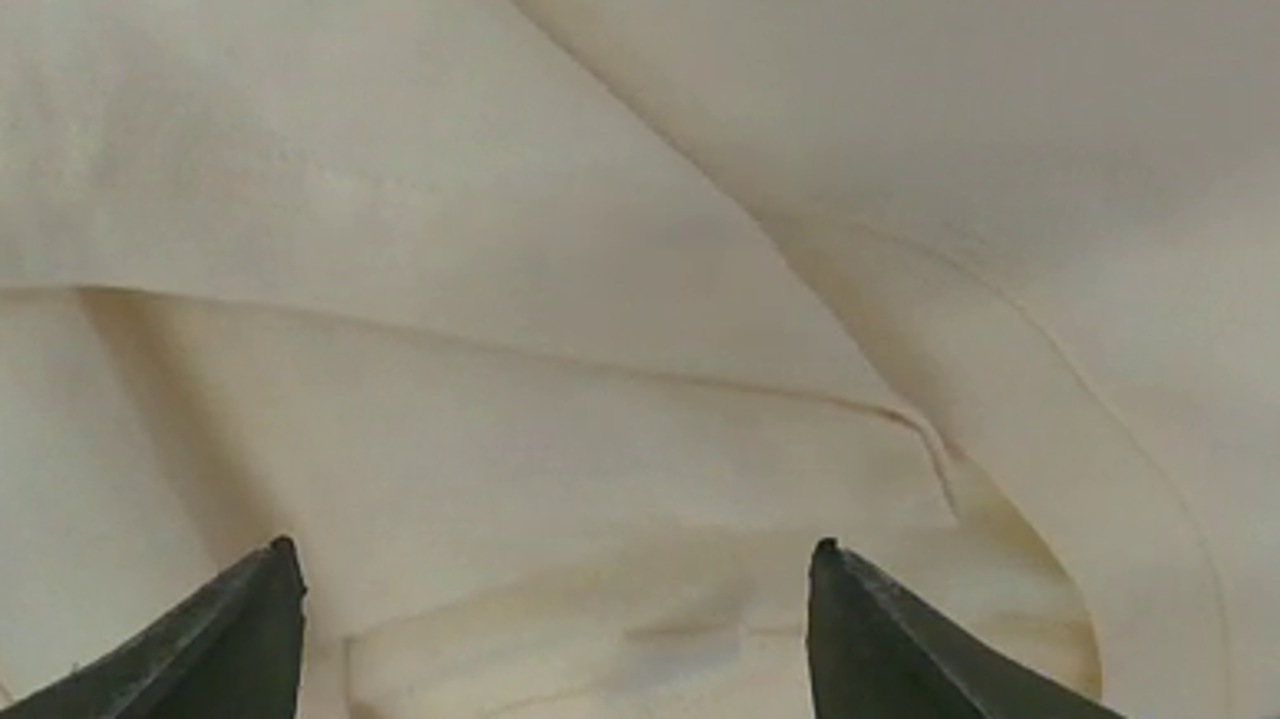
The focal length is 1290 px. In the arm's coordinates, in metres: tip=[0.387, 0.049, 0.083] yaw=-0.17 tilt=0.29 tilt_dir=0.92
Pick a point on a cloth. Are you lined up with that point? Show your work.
Cloth: at (549, 117)
Going straight down, the gripper lands at: (492, 283)
Offset right in the picture ≈ 0.010 m
Offset up in the picture ≈ 0.028 m
Picture right, in the arm's axes = (cos(yaw), sin(yaw)) = (cos(-0.17), sin(-0.17)) = (0.986, -0.169)
Picture up, in the arm's axes = (-sin(yaw), cos(yaw)) = (0.169, 0.986)
Move = offset right * picture right + offset up * picture up = 0.010 * (0.986, -0.169) + 0.028 * (0.169, 0.986) = (0.015, 0.026) m
Target = tip + move = (0.387, 0.049) + (0.015, 0.026) = (0.402, 0.075) m
Length of the move = sqrt(0.015^2 + 0.026^2) = 0.030 m
Lined up (within 0.02 m)? 0.030 >= 0.02, so no
